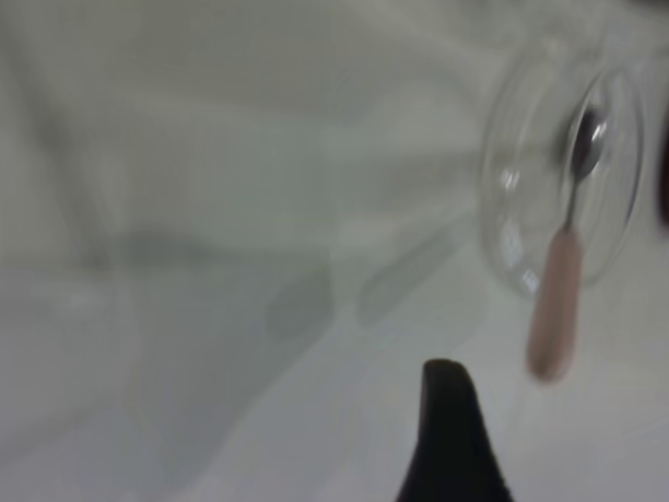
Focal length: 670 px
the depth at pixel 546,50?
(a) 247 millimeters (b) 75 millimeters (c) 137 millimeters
(a)
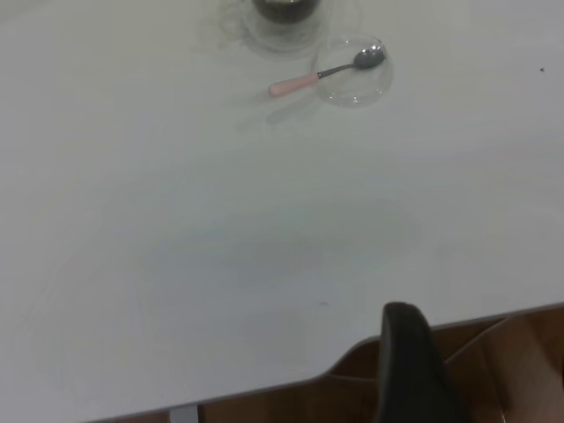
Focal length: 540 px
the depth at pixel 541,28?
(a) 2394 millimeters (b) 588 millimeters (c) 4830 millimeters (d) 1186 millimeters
(b)
